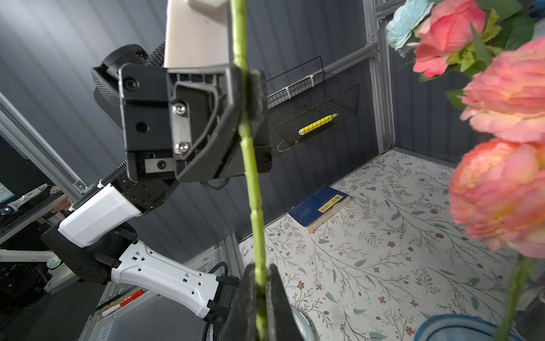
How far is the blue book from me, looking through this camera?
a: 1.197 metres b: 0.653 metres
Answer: b: 0.653 metres
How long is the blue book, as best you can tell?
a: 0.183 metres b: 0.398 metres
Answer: a: 0.183 metres
